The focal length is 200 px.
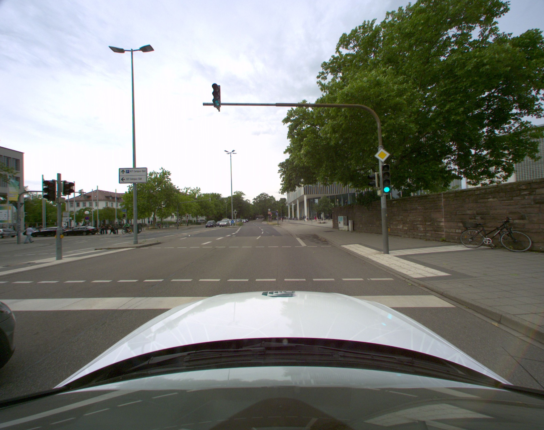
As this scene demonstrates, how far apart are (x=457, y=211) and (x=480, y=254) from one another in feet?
10.1

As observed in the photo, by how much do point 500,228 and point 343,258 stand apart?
5.59 m

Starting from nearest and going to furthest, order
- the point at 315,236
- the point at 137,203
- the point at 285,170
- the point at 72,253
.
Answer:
1. the point at 72,253
2. the point at 315,236
3. the point at 285,170
4. the point at 137,203

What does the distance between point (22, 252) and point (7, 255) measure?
178 centimetres

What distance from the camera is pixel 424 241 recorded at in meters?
9.78

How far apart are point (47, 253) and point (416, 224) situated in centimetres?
2031

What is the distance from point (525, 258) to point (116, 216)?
71.0 metres

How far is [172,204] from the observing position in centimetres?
4516

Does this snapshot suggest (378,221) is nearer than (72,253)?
No

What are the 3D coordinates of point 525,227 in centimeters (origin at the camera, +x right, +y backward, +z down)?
(809, -658, 43)

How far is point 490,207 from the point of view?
7.54 metres

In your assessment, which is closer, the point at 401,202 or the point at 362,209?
the point at 401,202

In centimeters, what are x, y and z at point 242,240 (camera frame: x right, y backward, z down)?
(-232, -1414, 182)

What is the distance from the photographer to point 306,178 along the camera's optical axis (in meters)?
19.9

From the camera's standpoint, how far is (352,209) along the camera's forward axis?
18.2 m

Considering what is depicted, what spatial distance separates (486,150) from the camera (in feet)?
42.4

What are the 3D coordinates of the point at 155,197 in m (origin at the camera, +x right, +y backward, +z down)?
(-24.47, -41.41, -3.24)

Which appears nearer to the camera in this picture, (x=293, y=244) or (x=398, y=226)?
(x=293, y=244)

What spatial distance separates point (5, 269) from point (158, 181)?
37382 millimetres

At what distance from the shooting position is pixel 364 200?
1557cm

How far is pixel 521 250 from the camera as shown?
6492 mm

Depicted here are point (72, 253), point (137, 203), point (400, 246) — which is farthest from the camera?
point (137, 203)

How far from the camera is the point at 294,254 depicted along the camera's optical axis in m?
8.35
